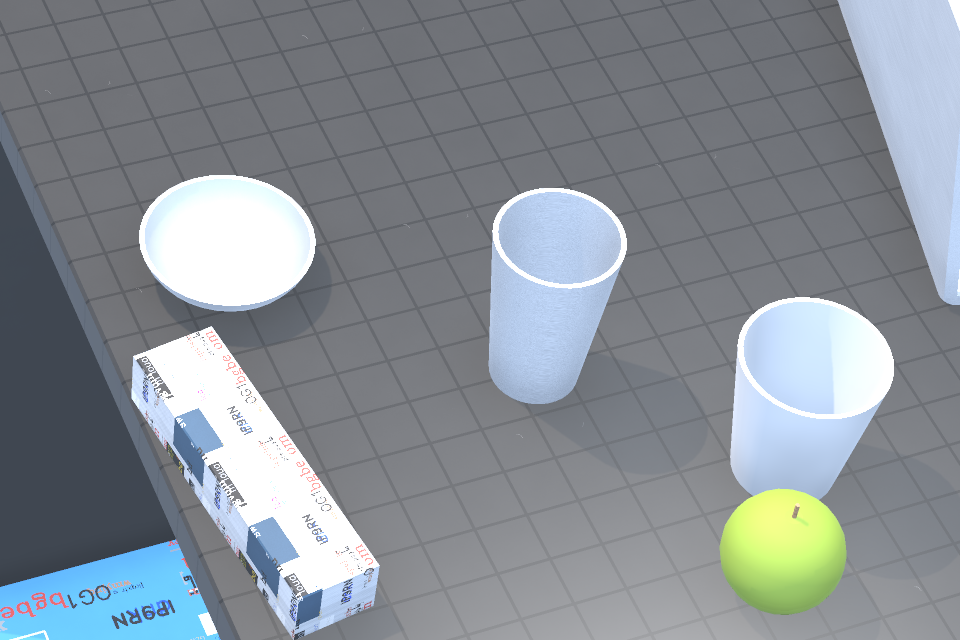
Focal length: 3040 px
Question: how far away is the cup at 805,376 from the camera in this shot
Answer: Somewhere near 5.5 ft.

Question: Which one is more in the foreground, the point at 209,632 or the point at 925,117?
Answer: The point at 925,117, by the look of it.

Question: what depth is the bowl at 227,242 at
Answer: Close to 5.8 ft.

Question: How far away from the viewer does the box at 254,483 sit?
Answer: 5.3 ft.

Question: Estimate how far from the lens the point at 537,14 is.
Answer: That's 6.3 ft.

